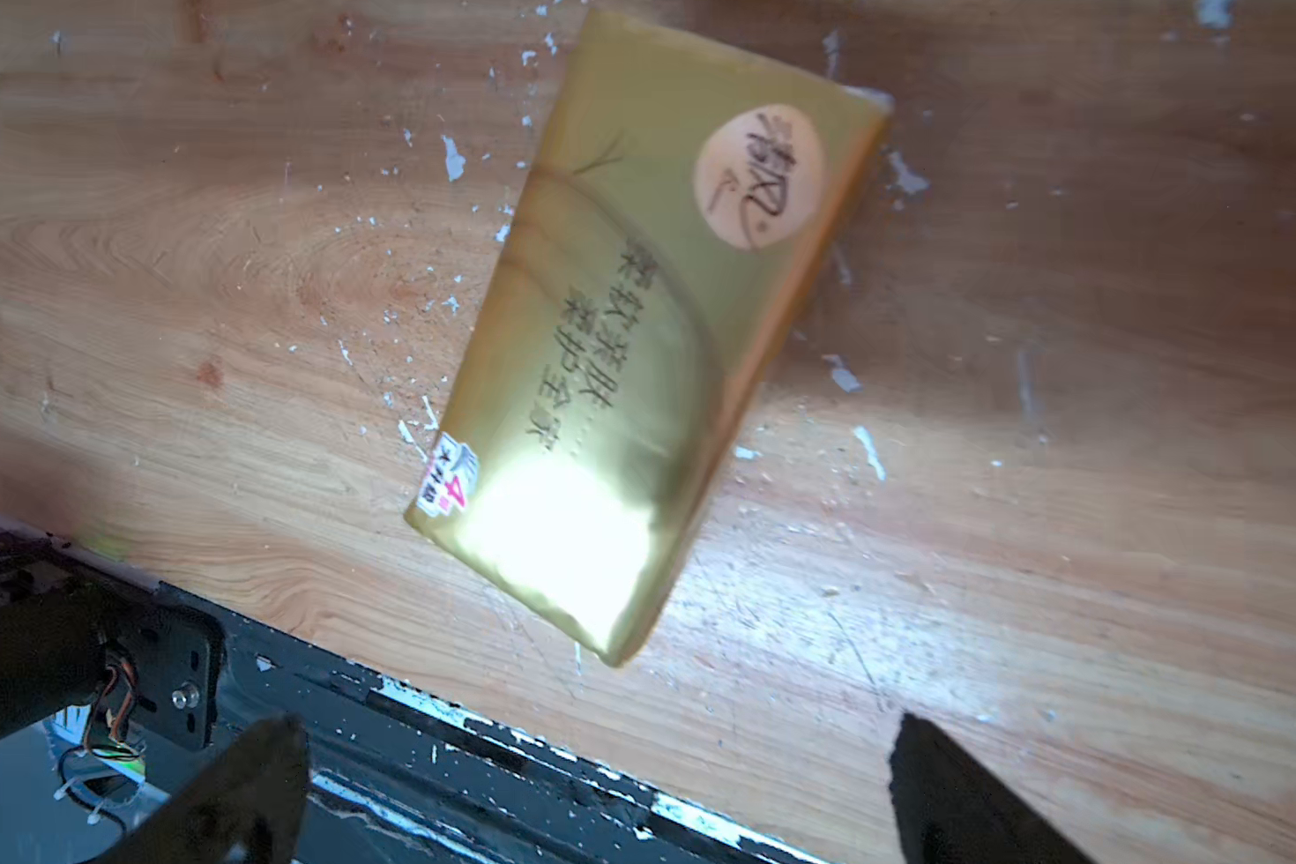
the gold box at (655, 323) camera distance	15.9 centimetres
